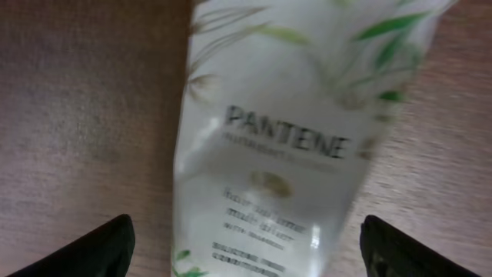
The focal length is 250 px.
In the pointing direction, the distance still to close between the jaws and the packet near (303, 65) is 0.6 cm.
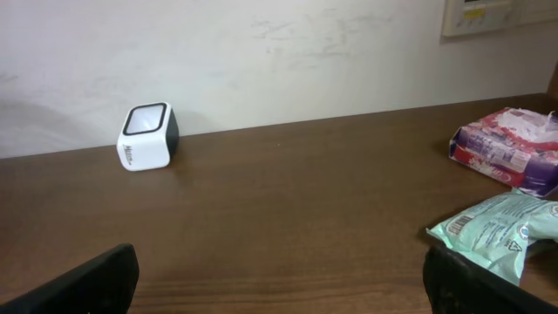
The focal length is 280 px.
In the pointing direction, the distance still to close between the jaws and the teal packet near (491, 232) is 12.9 cm.
